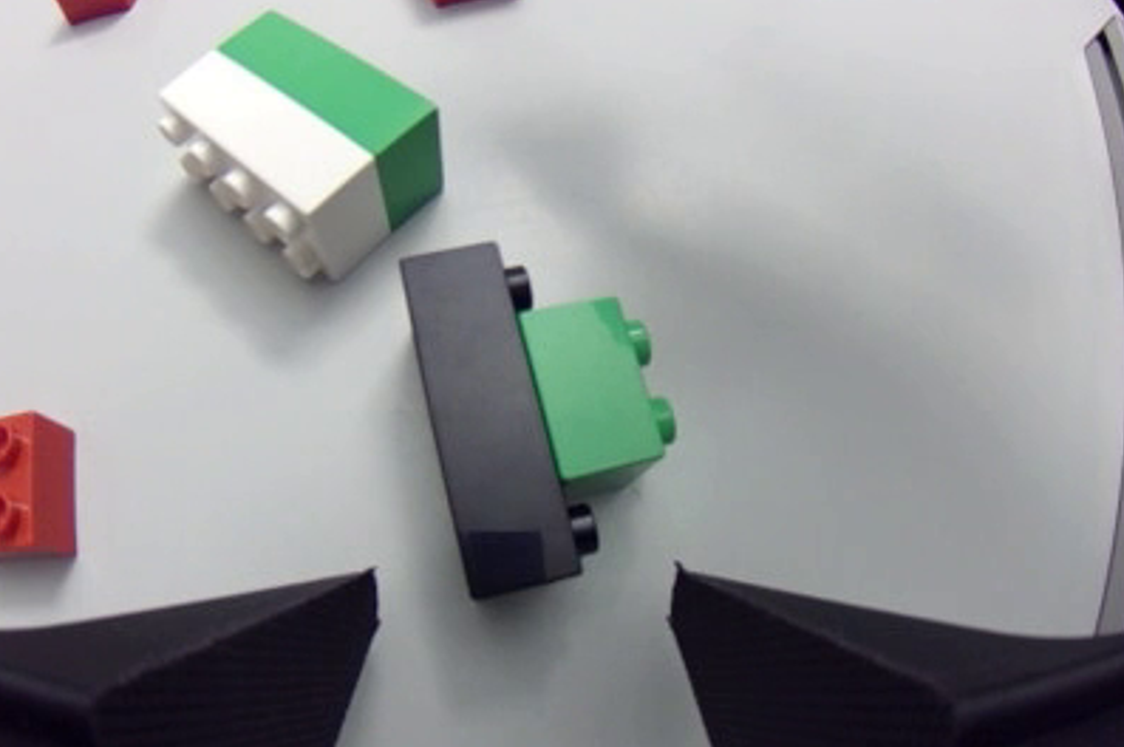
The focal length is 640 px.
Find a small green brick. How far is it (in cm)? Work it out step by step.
Location: (610, 423)
Edge pixels: (541, 407), (642, 380)
Size in pixels = √((642 − 541)² + (407 − 380)²) = 105 px
Real size ≈ 1.9 cm
Depth = focal length × real size / size in pixels = 640 × 1.9 / 105 = 11.6 cm
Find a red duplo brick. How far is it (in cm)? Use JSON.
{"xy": [12, 505], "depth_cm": 10.8}
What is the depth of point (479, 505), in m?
0.105
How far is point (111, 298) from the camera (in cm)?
14.4
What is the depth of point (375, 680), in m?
0.125
